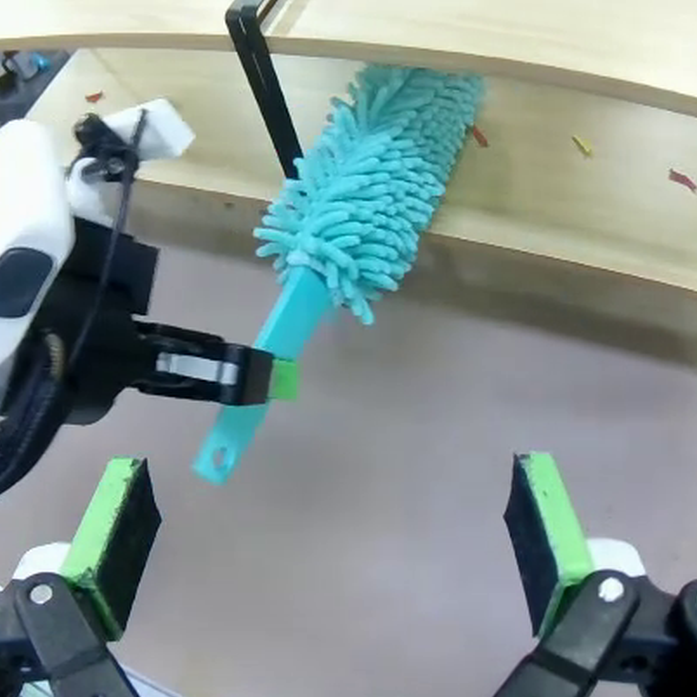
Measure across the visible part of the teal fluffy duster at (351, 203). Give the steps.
True size ≈ 9.0 cm
Opposite edges: (299, 173), (416, 240)
Size in the image = √((416 - 299)² + (240 - 173)²) = 135 px
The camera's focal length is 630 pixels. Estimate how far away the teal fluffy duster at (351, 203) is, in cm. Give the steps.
Depth = focal length × true size / size in the image = 630 × 9.0 / 135 = 42.0 cm
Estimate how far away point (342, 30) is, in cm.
34.3
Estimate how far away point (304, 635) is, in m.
0.502
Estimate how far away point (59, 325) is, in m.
0.232
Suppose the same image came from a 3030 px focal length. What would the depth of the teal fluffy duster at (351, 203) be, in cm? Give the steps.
Depth = focal length × true size / size in the image = 3030 × 9.0 / 135 = 202.0 cm
